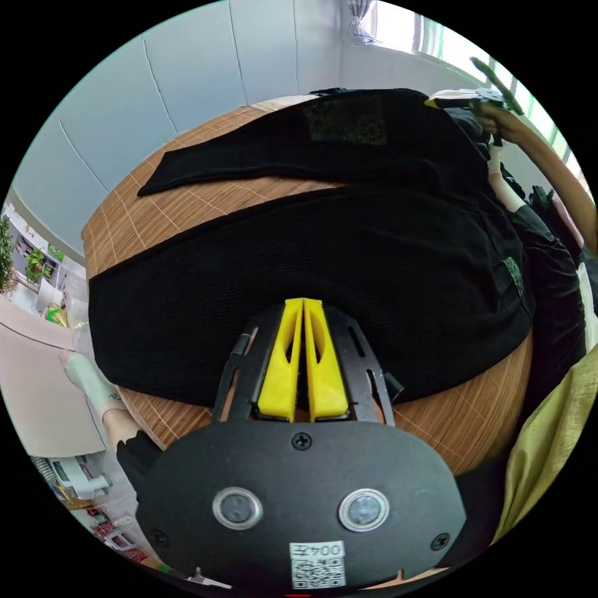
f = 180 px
- How far away from the viewer does pixel (431, 348) sit?
- 26.6 cm
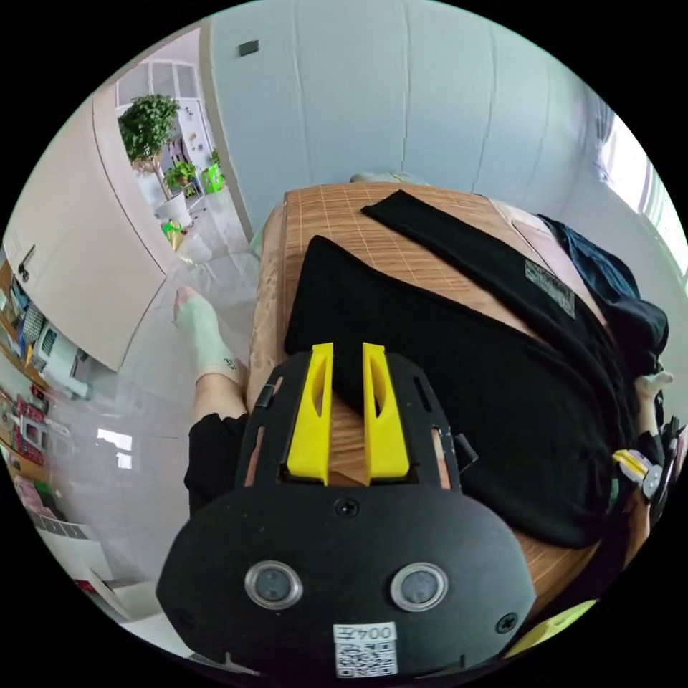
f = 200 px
- How far away from the viewer does pixel (205, 365) sit?
- 41.0 cm
